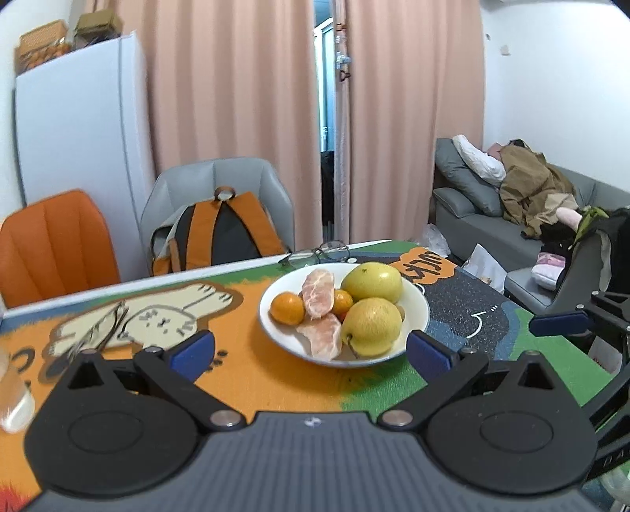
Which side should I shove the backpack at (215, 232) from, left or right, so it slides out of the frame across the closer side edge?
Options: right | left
right
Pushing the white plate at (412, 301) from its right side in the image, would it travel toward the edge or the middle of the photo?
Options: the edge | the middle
the middle
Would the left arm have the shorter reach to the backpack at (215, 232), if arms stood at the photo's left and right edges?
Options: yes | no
yes
